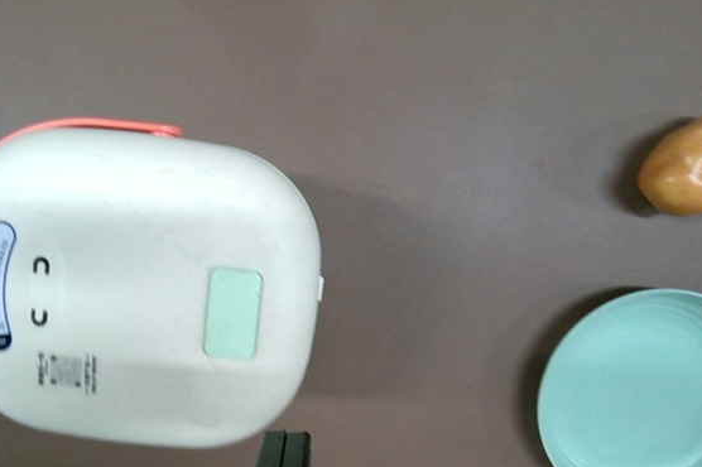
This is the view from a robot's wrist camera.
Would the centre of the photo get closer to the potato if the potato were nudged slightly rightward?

no

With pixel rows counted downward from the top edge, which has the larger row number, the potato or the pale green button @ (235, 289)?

the pale green button

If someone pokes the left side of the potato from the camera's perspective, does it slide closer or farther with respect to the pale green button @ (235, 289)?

farther

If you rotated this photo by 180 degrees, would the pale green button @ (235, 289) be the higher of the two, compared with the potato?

yes

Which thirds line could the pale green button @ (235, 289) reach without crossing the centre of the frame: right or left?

left

